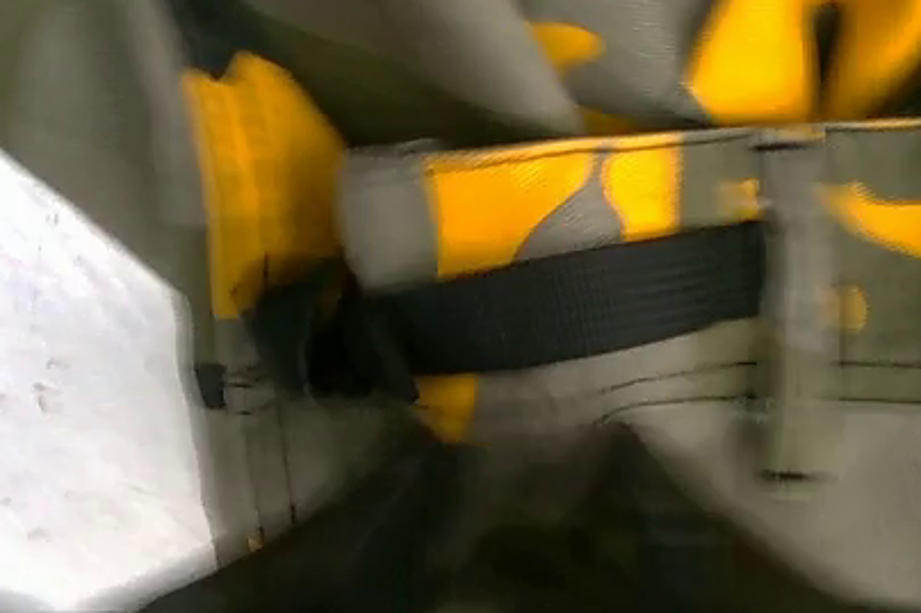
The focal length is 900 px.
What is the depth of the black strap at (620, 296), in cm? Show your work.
Physical size: about 5.4 cm
Endpoints: (394, 339), (763, 269)
Apparent size = sqrt((763 - 394)^2 + (339 - 269)^2) = 376 px
Distance from the camera = focal length * physical size / apparent size = 900 * 5.4 / 376 = 12.9 cm
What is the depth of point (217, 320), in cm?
14.1
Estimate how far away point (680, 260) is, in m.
0.125
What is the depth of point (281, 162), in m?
0.133
